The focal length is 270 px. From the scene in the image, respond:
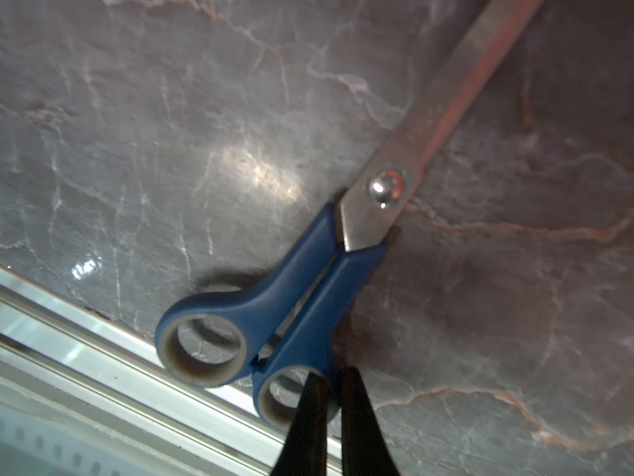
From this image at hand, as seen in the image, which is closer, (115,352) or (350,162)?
(350,162)

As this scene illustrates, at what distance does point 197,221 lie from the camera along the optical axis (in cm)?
8.6

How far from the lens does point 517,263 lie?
2.88 inches

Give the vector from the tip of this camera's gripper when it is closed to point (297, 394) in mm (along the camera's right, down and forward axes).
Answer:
(-14, 10, 15)

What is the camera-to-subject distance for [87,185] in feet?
0.290

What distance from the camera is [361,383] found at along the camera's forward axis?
0.085m

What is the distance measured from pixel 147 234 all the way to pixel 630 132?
134mm

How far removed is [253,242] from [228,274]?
1.6 cm

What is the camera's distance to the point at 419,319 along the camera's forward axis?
86 millimetres

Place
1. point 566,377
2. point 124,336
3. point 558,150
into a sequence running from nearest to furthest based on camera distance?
1. point 558,150
2. point 566,377
3. point 124,336

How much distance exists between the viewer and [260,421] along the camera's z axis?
12.0cm

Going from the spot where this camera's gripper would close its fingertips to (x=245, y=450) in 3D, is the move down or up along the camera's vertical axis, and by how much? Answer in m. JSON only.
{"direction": "down", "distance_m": 0.044}

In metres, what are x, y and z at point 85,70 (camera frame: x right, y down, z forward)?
(-0.061, -0.041, 0.074)

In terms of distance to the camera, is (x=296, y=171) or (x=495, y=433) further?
(x=495, y=433)

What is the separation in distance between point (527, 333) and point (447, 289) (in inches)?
1.19

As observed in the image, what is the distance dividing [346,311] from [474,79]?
7.0 cm

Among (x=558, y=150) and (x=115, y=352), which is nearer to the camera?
(x=558, y=150)

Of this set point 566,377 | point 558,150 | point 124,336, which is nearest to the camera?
point 558,150

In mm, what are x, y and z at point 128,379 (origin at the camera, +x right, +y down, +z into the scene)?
(-83, 59, 124)

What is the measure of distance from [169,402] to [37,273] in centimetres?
7.2

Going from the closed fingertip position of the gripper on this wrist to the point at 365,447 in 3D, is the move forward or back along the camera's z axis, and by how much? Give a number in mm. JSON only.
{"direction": "back", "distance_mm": 34}

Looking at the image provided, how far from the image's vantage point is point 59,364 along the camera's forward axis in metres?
0.129

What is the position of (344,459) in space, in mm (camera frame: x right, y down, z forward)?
(7, 52, 68)

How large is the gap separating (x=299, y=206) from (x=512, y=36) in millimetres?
61

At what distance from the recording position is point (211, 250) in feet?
0.295

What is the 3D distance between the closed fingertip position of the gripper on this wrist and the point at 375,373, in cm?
1.6

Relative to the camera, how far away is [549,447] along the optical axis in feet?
0.327
